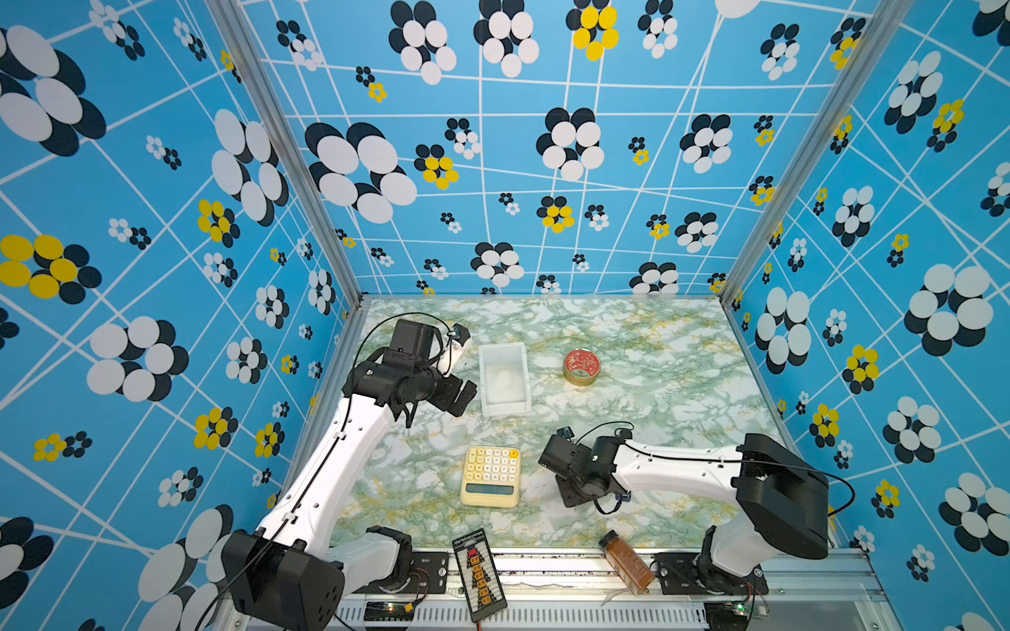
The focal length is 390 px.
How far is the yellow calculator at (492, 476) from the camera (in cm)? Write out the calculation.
True size ≈ 12.7 cm
Opposite edges: (463, 474), (520, 478)
Apparent size = √((520 - 463)² + (478 - 474)²) = 57 px
Depth = focal length · true size / apparent size = 390 · 12.7 / 57 = 86.9 cm
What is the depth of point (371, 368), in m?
0.533
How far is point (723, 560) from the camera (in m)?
0.614
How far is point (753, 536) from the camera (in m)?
0.517
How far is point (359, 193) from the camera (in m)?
0.997
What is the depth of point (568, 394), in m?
1.008
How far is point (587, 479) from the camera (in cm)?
62.8
